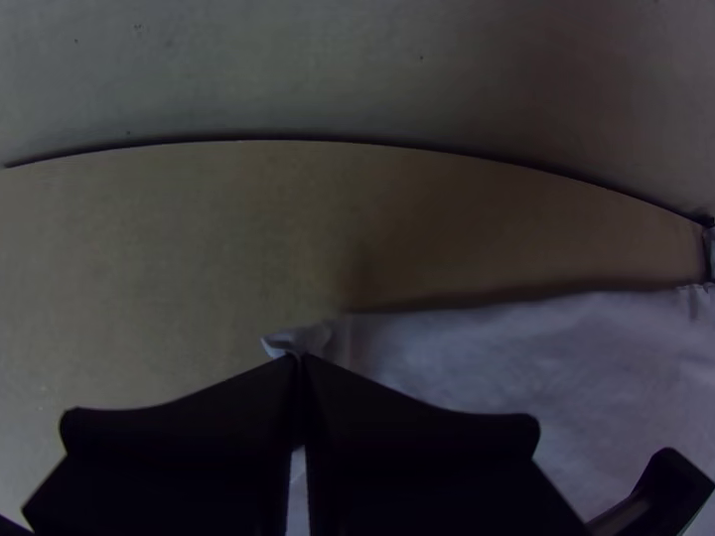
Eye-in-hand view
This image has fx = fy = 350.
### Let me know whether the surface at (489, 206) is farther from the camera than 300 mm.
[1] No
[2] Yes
1

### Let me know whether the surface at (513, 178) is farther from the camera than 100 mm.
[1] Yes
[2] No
1

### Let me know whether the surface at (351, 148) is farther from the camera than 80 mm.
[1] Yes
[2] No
1

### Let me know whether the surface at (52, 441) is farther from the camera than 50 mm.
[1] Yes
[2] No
1

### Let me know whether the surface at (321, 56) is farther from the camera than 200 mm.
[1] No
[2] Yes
1

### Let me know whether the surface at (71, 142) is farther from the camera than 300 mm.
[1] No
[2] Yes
1

